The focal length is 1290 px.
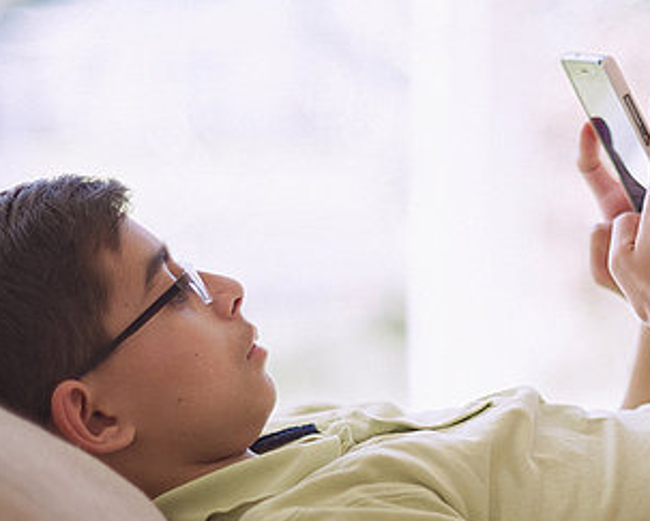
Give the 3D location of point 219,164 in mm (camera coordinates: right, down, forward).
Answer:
(-193, -178, 2413)

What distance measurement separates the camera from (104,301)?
3.71ft

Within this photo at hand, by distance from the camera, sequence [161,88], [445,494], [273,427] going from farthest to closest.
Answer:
[161,88] > [273,427] > [445,494]

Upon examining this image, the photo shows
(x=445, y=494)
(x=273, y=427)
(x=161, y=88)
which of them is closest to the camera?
(x=445, y=494)

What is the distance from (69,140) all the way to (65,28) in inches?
7.7

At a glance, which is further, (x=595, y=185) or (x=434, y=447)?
(x=595, y=185)

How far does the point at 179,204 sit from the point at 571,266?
0.77 metres

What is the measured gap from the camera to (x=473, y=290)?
2.42 metres

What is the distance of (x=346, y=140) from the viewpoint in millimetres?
2450

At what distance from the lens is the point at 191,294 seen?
1.17m

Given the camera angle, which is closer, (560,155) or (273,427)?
(273,427)

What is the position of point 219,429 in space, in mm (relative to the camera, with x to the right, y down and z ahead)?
(-92, 148, 1141)

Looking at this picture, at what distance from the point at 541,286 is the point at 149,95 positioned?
32.7 inches

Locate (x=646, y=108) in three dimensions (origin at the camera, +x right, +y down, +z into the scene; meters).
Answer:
(0.65, -0.31, 2.58)

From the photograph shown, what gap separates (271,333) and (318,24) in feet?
1.93

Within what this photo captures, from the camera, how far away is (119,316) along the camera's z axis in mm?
1130

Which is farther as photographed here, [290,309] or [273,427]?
[290,309]

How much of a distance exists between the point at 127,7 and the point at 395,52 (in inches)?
19.7

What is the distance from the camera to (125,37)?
2.35m

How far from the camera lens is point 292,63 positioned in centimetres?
242

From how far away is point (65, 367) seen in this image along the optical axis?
111 centimetres

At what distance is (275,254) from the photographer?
245cm

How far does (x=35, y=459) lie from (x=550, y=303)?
69.1 inches
